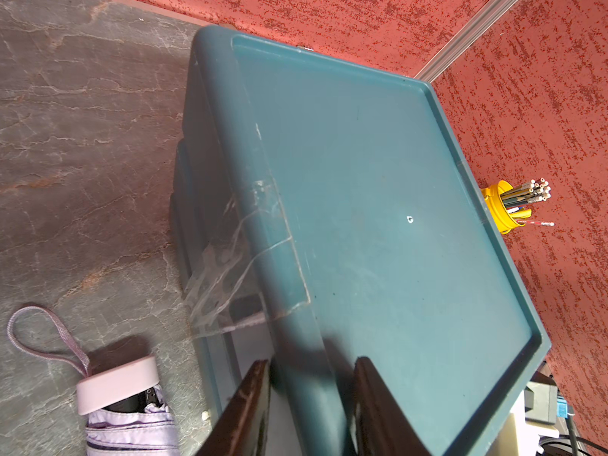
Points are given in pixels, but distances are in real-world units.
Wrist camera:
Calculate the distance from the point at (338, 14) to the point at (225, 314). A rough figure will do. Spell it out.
Twenty-three inches
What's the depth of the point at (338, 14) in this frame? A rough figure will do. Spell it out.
Twenty inches
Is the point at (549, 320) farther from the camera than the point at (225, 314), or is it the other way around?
The point at (549, 320)
